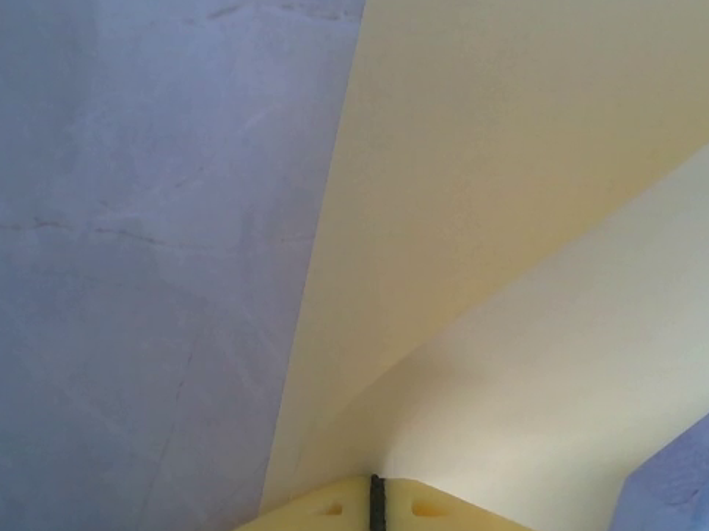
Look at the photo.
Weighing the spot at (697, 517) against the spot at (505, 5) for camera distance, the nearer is the spot at (505, 5).
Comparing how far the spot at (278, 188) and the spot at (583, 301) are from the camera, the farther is the spot at (583, 301).
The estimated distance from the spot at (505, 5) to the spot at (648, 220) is 57 mm.
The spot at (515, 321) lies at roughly 99 mm from the camera.
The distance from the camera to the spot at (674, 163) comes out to 113 mm.
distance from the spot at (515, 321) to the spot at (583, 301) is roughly 19 mm
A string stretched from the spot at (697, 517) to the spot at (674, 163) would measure 137 mm.
